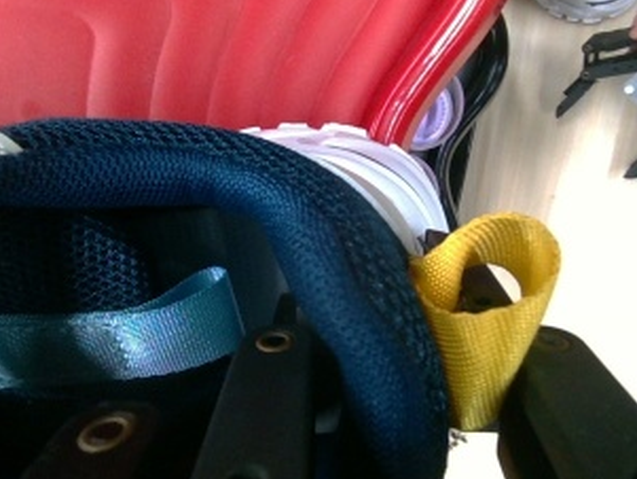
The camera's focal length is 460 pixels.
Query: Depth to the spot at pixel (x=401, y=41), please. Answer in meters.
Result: 0.168m
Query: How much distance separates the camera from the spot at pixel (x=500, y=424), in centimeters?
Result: 7.4cm
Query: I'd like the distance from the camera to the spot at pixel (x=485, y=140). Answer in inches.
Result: 17.4in
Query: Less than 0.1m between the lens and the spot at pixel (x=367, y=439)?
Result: yep
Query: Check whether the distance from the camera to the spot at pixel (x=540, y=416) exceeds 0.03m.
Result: yep
